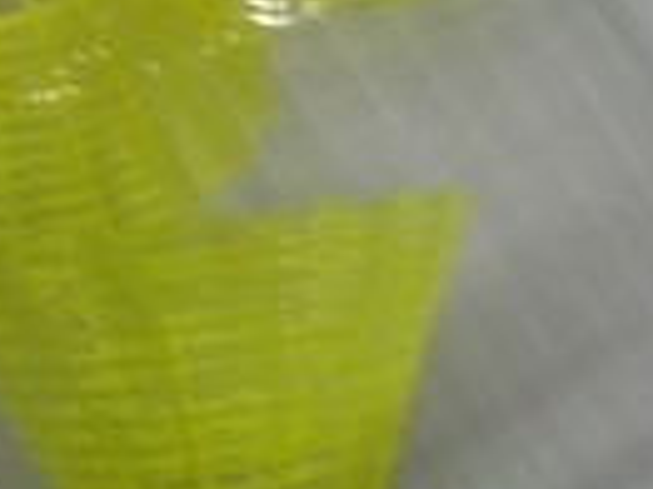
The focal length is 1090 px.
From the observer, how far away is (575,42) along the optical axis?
0.189m

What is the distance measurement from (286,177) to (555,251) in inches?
1.80

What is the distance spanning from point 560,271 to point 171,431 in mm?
75

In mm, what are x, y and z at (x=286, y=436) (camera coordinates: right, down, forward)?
(-5, 24, 135)

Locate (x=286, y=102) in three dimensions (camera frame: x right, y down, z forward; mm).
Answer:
(-6, -22, 179)

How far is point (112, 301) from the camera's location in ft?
0.455

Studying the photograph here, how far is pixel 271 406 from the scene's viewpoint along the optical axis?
5.34 inches

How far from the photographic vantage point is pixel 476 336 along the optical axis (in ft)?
0.567

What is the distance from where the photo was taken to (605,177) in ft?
0.600

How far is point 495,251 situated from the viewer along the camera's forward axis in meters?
0.177

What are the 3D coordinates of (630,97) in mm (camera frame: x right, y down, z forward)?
(53, -26, 188)

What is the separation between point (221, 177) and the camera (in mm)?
172

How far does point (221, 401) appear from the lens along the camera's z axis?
13.5 cm

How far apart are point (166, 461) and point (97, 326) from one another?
19 millimetres

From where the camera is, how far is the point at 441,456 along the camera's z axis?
16.7cm
